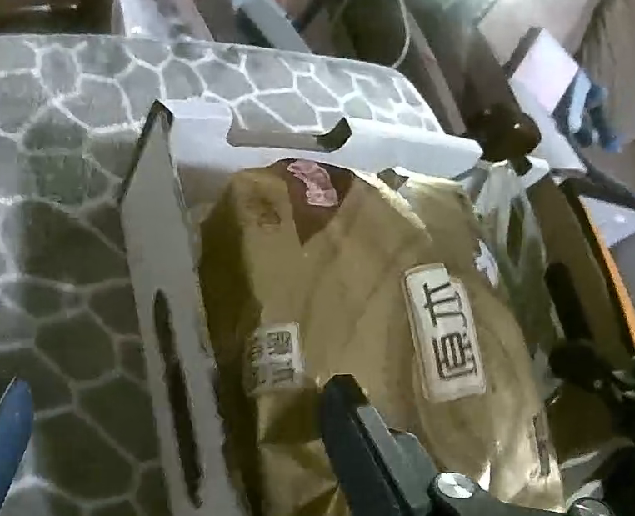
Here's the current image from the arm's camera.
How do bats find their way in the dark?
Many bats make high-pitched sounds and listen for the echoes.

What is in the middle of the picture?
a shiny gold package

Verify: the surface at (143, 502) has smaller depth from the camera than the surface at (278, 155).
yes

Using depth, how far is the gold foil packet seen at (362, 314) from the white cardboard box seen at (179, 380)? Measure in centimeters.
5.7 cm

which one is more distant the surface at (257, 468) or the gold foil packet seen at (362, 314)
the gold foil packet seen at (362, 314)

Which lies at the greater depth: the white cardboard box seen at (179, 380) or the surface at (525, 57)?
the surface at (525, 57)

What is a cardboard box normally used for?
It is used for holding, storing or carrying things.

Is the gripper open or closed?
It looks open.

